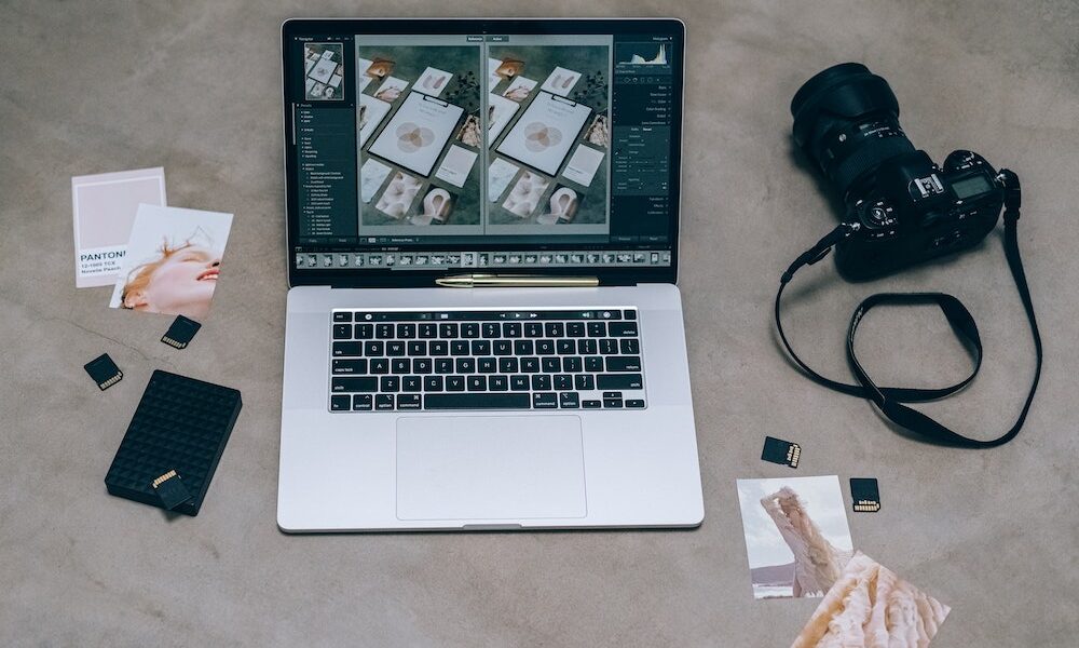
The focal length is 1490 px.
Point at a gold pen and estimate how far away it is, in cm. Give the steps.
Location: (515, 281)
Edges: (435, 281), (599, 281)
Size in pixels = 599 - 435 = 164 px
Physical size ≈ 14.5 cm
Depth = focal length * physical size / size in pixels = 1490 * 14.5 / 164 = 131.7 cm
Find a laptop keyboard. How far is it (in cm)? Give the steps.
Location: (485, 360)
Edges: (331, 362), (640, 360)
Size in pixels = sqrt((640 - 331)^2 + (362 - 360)^2) = 309 px
Physical size ≈ 26.6 cm
Depth = focal length * physical size / size in pixels = 1490 * 26.6 / 309 = 128.3 cm
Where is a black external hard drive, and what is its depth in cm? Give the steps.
Location: (174, 443)
Edges: (138, 501), (209, 383)
Size in pixels = sqrt((209 - 138)^2 + (501 - 383)^2) = 138 px
Physical size ≈ 11.7 cm
Depth = focal length * physical size / size in pixels = 1490 * 11.7 / 138 = 126.3 cm
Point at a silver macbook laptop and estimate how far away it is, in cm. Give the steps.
Location: (485, 274)
Edges: (476, 19), (489, 525)
Size in pixels = sqrt((489 - 476)^2 + (525 - 19)^2) = 506 px
Physical size ≈ 43.8 cm
Depth = focal length * physical size / size in pixels = 1490 * 43.8 / 506 = 129.0 cm
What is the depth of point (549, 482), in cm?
125.2
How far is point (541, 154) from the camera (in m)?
1.304
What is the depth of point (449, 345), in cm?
129.3
